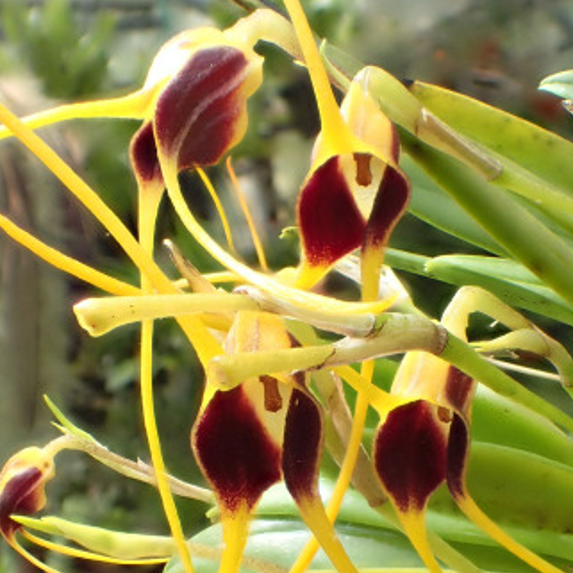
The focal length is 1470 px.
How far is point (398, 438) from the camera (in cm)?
13.8
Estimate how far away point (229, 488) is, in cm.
13.0
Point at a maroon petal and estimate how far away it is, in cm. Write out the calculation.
Position in the image: (236, 450)
Edges: (222, 391), (249, 509)
Size in pixels = sqrt((249 - 222)^2 + (509 - 391)^2) = 121 px
True size: about 1.1 cm
Distance from the camera = focal length * true size / size in pixels = 1470 * 1.1 / 121 = 13.4 cm
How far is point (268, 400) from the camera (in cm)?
13.2
